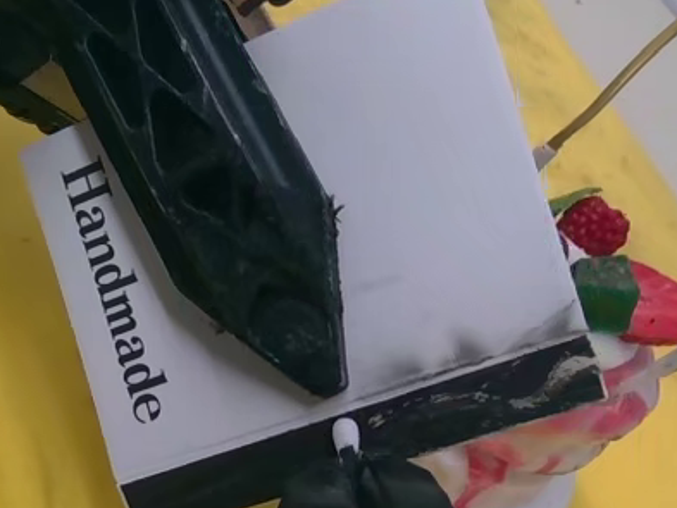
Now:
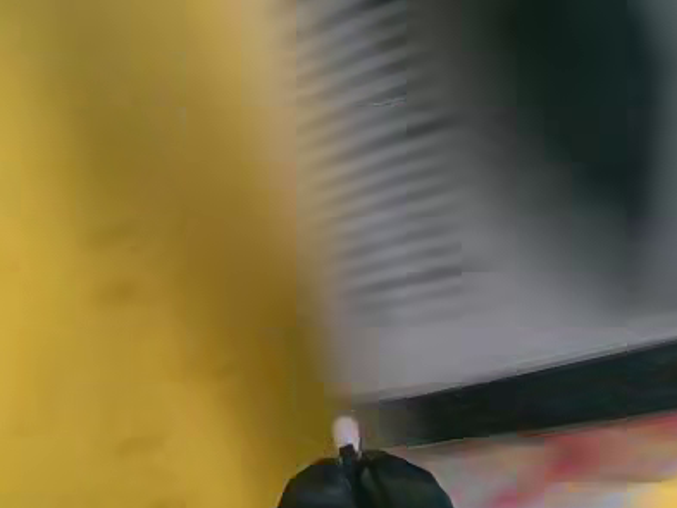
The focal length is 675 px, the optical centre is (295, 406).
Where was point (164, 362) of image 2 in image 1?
[102, 466]
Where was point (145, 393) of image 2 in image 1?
[90, 493]
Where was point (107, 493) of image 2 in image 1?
out of view
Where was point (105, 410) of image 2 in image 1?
out of view
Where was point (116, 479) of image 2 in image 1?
out of view
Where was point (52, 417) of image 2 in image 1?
out of view
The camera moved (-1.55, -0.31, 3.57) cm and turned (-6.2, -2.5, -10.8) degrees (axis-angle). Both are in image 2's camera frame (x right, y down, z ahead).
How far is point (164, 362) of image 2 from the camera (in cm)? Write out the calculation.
Same point in image 1: (102, 466)
Lens distortion: small
Corrected for the turn = (102, 466) rotated by (6.2, 2.5, 10.8) degrees = (133, 359)
Disparity in x = 133 - 164 = -31 px
Pixels from centre = 133 - 295 = -162 px
Depth = (focal length × move right - pixels from centre × move ahead) / disparity = (675 × (-1.55) - (-162) × 3.57) / (-31) = (-1046.25 - (-578.34)) / (-31) = -467.91 / (-31) = 15.1 cm
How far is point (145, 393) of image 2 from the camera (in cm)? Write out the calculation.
Same point in image 1: (90, 493)
Lens distortion: small
Corrected for the turn = (90, 493) rotated by (6.2, 2.5, 10.8) degrees = (117, 383)
Disparity in x = 117 - 145 = -28 px
Pixels from centre = 117 - 295 = -178 px
Depth = (focal length × move right - pixels from centre × move ahead) / disparity = (675 × (-1.55) - (-178) × 3.57) / (-28) = (-1046.25 - (-635.46)) / (-28) = -410.79 / (-28) = 14.7 cm
